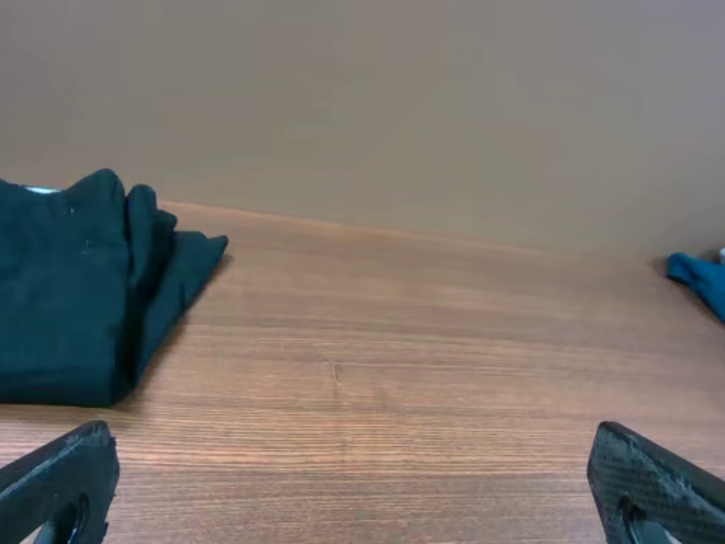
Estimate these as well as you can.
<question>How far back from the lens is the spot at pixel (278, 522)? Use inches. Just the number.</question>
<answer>10.4</answer>
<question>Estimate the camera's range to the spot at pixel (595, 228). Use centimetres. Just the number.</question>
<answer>70.4</answer>
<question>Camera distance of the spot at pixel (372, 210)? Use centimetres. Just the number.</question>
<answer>63.8</answer>
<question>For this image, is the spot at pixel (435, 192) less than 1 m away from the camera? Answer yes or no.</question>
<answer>Yes.</answer>
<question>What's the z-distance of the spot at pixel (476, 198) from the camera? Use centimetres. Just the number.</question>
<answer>65.1</answer>
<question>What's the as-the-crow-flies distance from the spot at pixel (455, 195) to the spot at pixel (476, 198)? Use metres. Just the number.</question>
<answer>0.030</answer>
